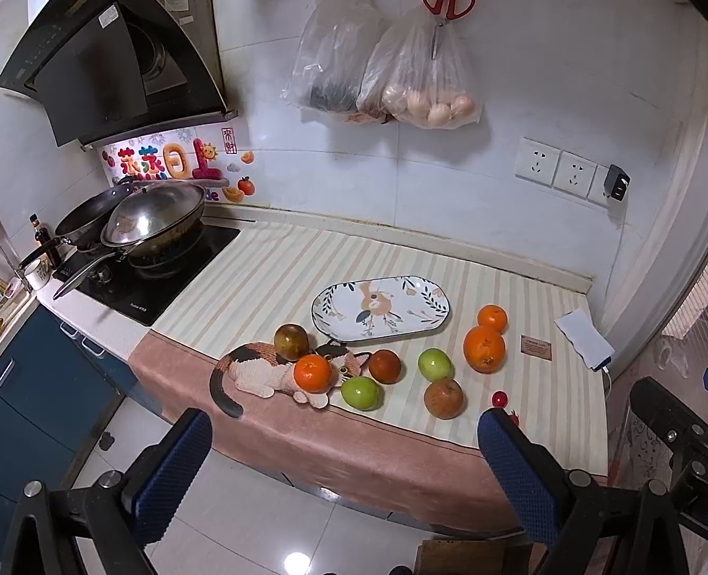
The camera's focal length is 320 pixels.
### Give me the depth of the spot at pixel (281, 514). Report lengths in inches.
~37.3 in.

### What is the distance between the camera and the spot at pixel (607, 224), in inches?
~22.6 in.

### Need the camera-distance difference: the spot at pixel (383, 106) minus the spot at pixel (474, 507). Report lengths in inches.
~5.5 in.

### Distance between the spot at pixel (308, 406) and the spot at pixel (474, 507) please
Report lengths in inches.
~12.9 in.

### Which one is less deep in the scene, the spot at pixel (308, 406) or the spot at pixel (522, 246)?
The spot at pixel (308, 406).

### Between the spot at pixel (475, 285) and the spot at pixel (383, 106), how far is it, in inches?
~17.4 in.

